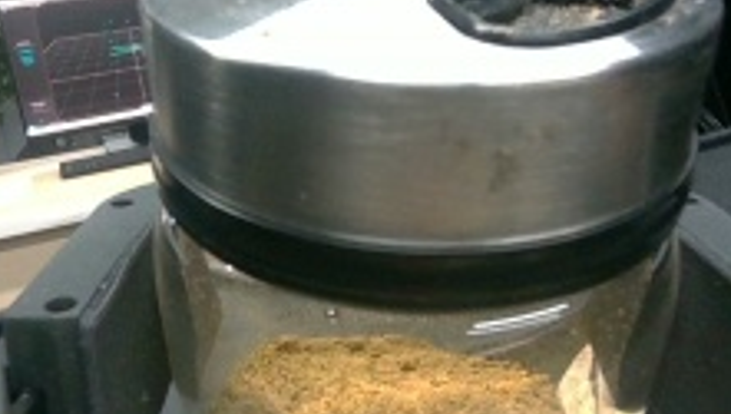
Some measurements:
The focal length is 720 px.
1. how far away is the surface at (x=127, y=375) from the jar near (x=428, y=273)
3.7cm
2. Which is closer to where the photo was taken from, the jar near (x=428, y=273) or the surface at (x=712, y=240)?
the jar near (x=428, y=273)
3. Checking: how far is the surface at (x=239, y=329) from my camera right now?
6.4cm
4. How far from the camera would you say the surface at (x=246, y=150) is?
5.5cm
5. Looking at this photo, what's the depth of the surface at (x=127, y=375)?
7.4cm
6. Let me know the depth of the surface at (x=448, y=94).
5.0cm
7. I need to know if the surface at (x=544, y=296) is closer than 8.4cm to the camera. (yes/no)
yes
